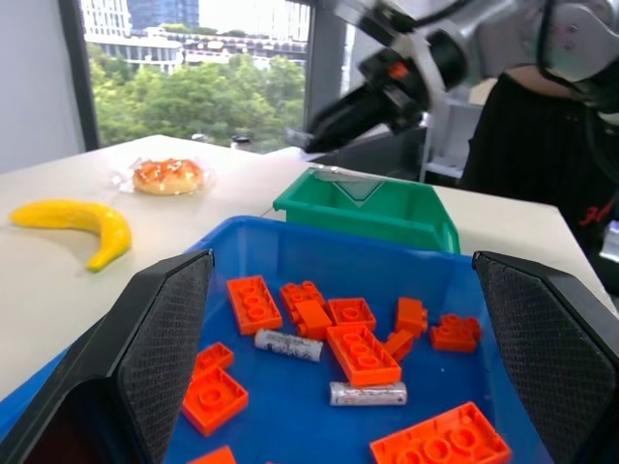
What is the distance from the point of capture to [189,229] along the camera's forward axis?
0.443 meters

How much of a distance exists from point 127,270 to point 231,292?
0.397 feet

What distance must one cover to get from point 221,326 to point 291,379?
71 millimetres

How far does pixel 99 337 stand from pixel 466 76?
317 mm

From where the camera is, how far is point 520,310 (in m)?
0.078

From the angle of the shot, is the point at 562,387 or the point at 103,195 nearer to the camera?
the point at 562,387

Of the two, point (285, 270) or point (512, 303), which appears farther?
point (285, 270)

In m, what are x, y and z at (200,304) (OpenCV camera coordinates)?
(-0.026, 0.016, 0.089)

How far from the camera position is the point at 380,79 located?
0.288m

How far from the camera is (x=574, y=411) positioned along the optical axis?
0.062 metres

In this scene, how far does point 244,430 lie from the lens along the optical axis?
0.210 meters

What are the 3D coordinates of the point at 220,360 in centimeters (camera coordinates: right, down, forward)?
(-5.8, 7.8, 23.7)

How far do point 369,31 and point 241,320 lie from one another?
0.240m

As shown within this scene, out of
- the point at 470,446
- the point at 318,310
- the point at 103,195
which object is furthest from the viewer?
the point at 103,195

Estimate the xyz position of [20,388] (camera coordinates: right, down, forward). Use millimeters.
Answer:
(-125, 64, 159)

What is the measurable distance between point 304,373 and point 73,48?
0.863 meters

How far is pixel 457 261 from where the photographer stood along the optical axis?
0.941ft

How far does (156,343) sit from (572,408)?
7.1cm

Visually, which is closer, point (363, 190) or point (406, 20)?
point (406, 20)

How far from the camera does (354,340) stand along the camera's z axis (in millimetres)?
266

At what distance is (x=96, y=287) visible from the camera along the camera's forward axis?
32.6 centimetres

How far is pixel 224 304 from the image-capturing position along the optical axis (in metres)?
0.305

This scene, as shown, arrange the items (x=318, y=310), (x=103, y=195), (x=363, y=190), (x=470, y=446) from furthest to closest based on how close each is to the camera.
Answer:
(x=103, y=195) → (x=363, y=190) → (x=318, y=310) → (x=470, y=446)
